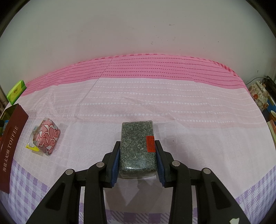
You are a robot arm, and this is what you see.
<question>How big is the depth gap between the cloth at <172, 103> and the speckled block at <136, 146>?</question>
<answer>Roughly 6.9 cm</answer>
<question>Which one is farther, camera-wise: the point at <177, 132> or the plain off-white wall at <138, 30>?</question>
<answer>The plain off-white wall at <138, 30></answer>
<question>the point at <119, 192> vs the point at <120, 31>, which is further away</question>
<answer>The point at <120, 31></answer>
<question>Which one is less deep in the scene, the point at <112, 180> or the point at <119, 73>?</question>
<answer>The point at <112, 180></answer>
